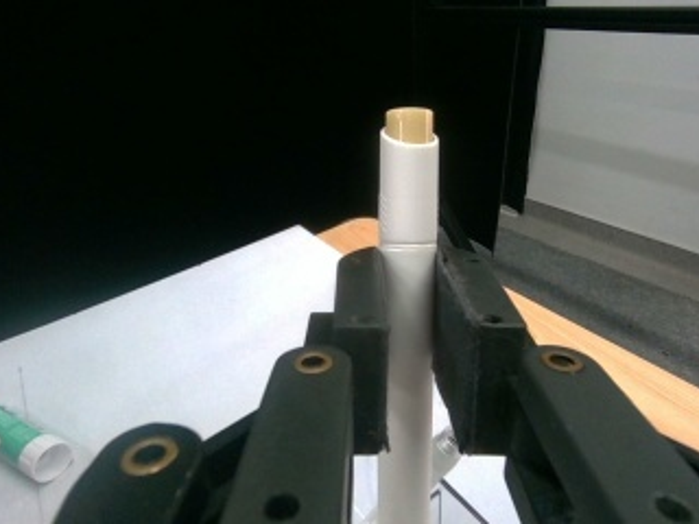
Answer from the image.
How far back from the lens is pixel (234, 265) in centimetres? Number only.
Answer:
50.4
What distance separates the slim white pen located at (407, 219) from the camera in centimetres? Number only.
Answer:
9.4
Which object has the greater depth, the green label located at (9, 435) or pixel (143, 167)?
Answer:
pixel (143, 167)
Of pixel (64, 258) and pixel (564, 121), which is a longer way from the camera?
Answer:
pixel (564, 121)
